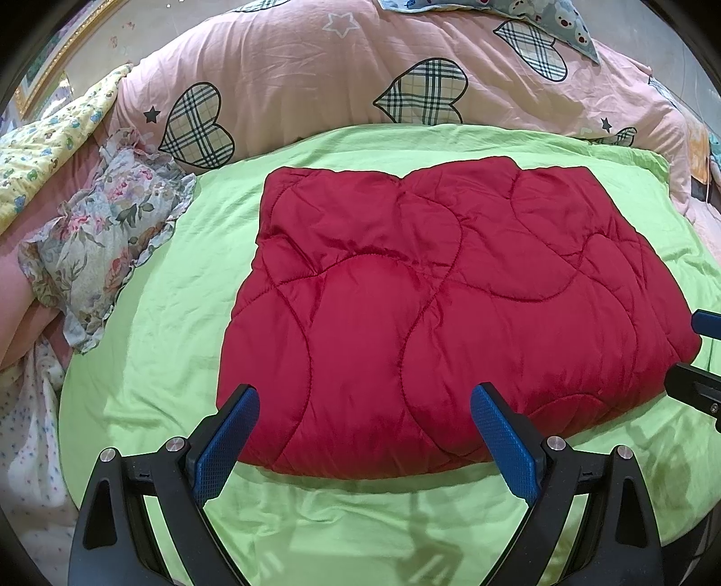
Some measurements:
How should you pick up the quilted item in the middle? Pinch a fold gently and lift slowly.
Camera distance of the point at x=408, y=147 in cm? Use a full sentence. From the lens, the point at x=408, y=147 is about 46.7 cm away.
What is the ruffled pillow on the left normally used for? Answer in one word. Sleeping
In this picture, how far from the camera is the lime-green sheet located at x=149, y=373 in cm? Use a full sentence. From the lens, the lime-green sheet located at x=149, y=373 is about 29.1 cm away.
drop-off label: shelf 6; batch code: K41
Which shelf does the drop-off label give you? Shelf 6
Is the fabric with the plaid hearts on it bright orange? No, the fabric with the plaid hearts is pale pink.
